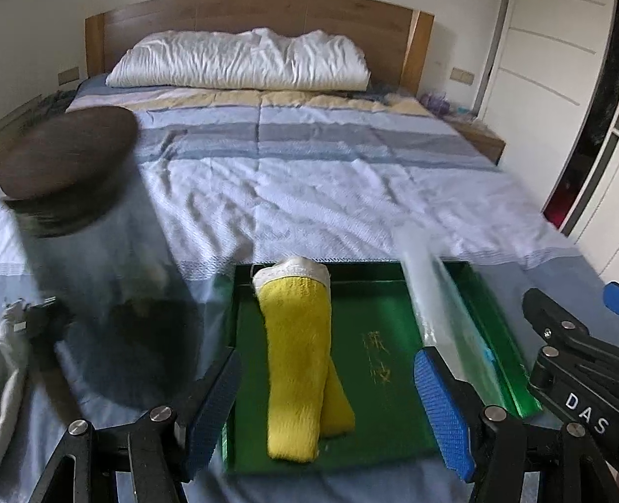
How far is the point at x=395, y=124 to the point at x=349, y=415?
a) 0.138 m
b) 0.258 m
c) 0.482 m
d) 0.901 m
d) 0.901 m
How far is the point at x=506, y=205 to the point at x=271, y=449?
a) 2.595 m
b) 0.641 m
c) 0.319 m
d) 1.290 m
b) 0.641 m
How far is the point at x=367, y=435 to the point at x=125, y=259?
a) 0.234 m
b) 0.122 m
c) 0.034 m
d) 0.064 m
a) 0.234 m
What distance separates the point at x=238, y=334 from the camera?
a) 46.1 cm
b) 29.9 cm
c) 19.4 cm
b) 29.9 cm
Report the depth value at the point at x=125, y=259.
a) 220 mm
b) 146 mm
b) 146 mm
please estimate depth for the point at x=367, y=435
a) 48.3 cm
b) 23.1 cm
b) 23.1 cm
